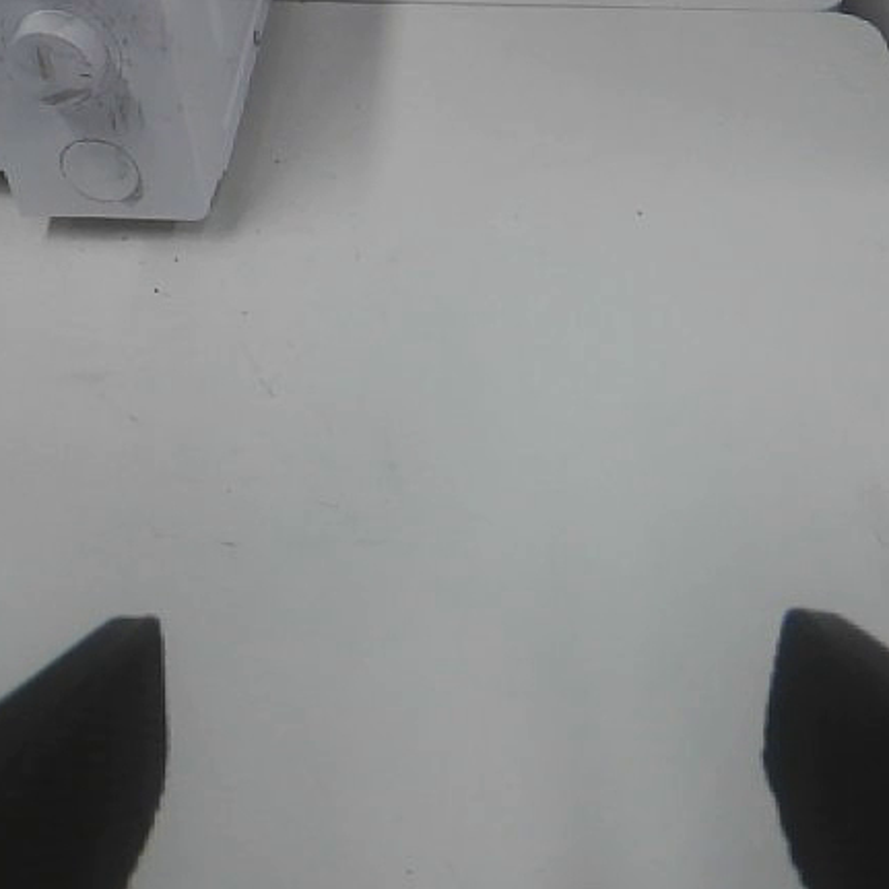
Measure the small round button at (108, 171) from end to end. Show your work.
Actual span ≈ 3.6 cm
Edges: (62, 171), (139, 171)
Span in pixels = 139 - 62 = 77 px
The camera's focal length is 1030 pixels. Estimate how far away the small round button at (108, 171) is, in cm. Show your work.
Distance = focal length · actual span / span in pixels = 1030 · 3.6 / 77 = 48.2 cm
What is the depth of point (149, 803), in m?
0.11
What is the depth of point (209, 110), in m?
0.51
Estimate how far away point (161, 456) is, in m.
0.44
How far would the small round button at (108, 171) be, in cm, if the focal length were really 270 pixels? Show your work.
Distance = focal length · actual span / span in pixels = 270 · 3.6 / 77 = 12.6 cm
